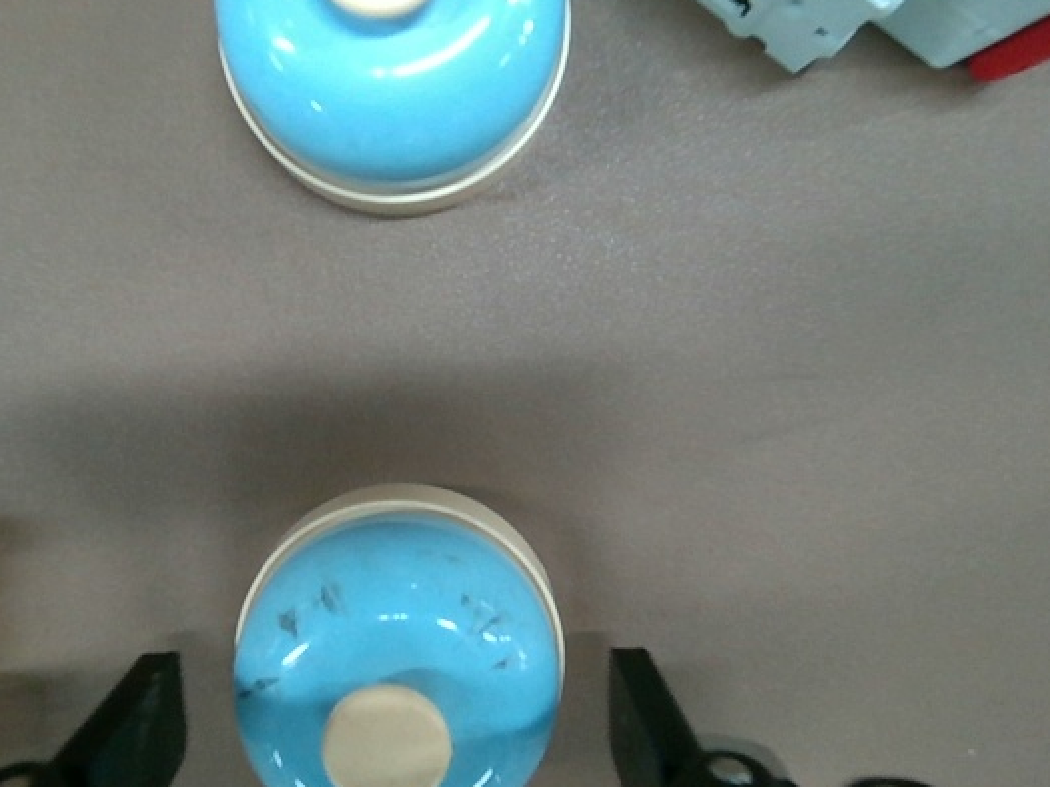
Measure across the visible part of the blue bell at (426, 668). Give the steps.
Real size ≈ 5.5 cm
Endpoints: (234, 668), (561, 668)
Size in the image = 561 - 234 = 327 px
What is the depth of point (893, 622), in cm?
15.5
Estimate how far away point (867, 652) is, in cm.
15.6
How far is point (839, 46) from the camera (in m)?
0.132
